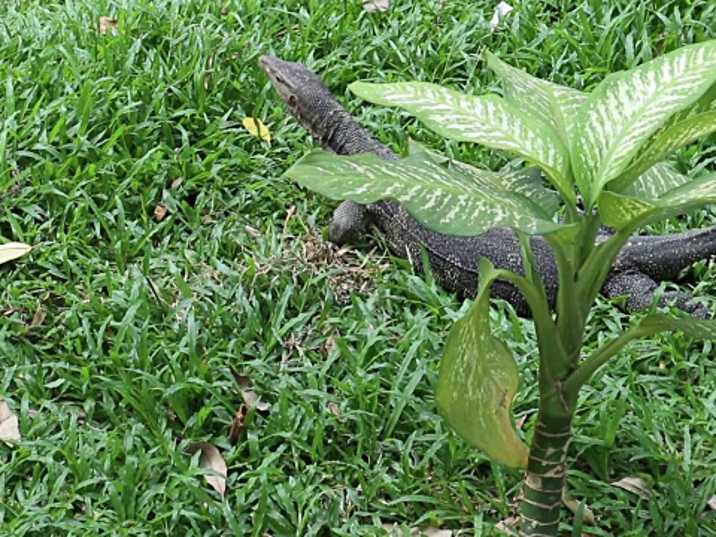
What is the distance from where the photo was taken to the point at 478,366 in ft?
7.45

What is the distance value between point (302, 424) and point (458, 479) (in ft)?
1.48

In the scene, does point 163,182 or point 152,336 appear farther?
point 163,182

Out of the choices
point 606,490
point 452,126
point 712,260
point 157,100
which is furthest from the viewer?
point 157,100

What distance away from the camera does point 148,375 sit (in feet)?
10.6

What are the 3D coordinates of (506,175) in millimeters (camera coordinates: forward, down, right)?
(2521, -199, 316)

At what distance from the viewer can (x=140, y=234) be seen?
386 centimetres

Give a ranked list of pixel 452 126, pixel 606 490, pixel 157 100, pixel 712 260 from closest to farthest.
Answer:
1. pixel 452 126
2. pixel 606 490
3. pixel 712 260
4. pixel 157 100

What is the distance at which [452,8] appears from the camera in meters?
4.78

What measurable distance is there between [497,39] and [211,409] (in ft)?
7.08

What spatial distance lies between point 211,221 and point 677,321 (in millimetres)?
2052

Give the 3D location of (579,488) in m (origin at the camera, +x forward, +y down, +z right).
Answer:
(2.91, 0.54, 0.54)

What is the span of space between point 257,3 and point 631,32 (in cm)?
151

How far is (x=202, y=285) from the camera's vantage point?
11.9 feet

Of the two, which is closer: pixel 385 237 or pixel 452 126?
pixel 452 126

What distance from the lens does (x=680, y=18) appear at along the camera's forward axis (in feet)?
14.6

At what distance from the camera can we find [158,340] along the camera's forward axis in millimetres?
3380

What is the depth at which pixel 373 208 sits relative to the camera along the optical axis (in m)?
3.99

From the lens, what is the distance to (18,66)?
180 inches

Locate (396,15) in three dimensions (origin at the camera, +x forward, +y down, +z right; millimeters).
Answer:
(4781, -1023, 154)

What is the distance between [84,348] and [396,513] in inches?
43.4

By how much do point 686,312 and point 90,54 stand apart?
96.7 inches
